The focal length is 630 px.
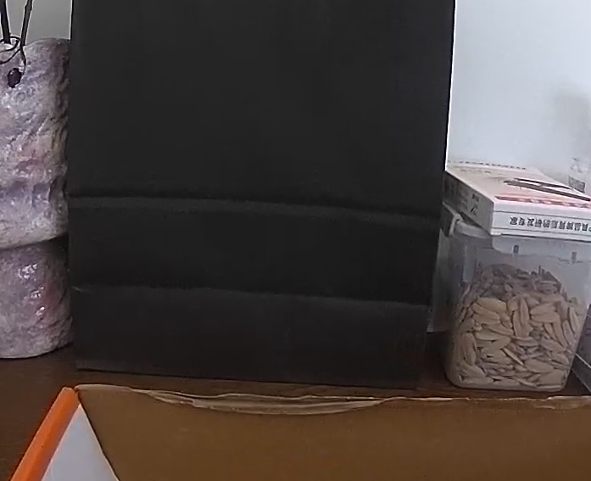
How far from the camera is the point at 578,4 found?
477 millimetres

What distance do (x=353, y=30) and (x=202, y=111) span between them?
4.34 inches

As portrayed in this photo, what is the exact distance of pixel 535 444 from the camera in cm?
29.0

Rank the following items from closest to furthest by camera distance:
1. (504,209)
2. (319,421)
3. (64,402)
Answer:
(64,402) < (319,421) < (504,209)

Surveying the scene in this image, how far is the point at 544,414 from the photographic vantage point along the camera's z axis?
28.5 cm

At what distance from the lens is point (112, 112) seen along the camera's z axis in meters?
0.41

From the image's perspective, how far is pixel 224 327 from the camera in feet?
1.43

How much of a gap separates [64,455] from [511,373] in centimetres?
32.1

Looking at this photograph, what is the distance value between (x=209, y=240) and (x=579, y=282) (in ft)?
0.86

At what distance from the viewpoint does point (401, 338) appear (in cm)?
43.1

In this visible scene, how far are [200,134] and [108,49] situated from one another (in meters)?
0.09

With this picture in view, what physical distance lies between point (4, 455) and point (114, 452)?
0.326 feet

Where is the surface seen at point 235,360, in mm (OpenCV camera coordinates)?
(-42, 84, 440)

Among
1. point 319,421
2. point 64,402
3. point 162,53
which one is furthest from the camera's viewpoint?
point 162,53

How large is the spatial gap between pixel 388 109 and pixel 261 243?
12.2cm

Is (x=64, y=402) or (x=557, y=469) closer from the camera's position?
(x=64, y=402)

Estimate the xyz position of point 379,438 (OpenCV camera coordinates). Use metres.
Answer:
(0.040, 0.091, 0.284)

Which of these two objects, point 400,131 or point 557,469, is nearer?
point 557,469

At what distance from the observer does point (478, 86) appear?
0.50 meters

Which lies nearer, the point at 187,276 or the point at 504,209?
the point at 504,209

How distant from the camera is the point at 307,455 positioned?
28.5cm

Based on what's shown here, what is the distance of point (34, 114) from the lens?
408mm

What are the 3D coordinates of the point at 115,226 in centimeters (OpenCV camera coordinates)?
(-12.2, -1.2, 42.4)
